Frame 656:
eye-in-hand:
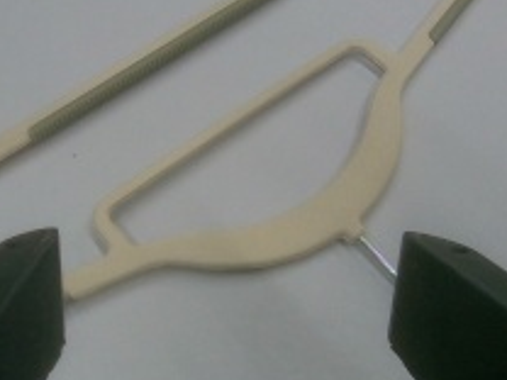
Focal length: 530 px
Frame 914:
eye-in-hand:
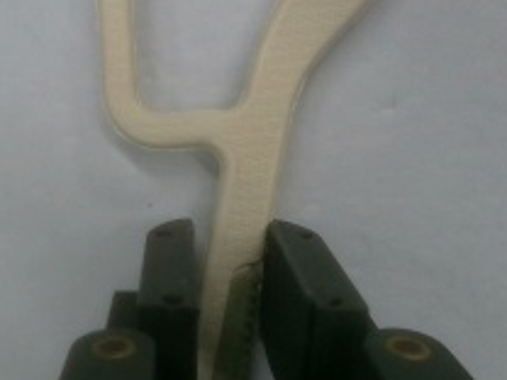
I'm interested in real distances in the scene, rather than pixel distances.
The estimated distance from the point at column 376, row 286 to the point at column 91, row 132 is 0.069 m.
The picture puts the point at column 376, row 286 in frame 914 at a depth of 0.114 m.
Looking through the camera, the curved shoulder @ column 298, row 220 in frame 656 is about 0.213 m away.
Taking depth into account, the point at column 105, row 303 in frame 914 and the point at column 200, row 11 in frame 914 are 0.066 m apart.
